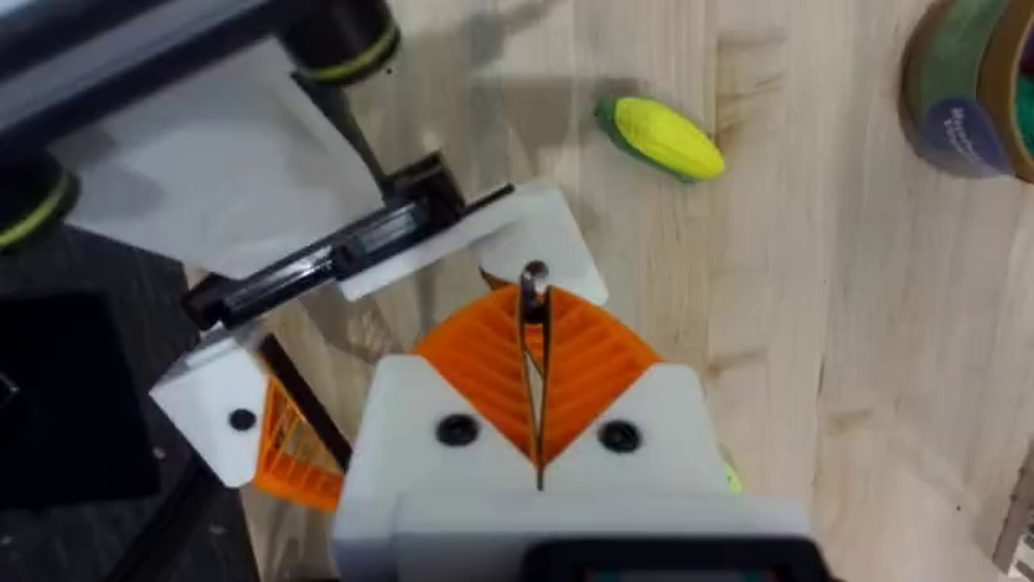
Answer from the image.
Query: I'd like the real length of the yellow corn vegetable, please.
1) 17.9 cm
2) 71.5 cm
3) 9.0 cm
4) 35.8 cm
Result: 3
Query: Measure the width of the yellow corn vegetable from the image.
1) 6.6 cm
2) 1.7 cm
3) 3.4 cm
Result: 3
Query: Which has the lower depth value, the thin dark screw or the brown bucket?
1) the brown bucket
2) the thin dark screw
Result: 2
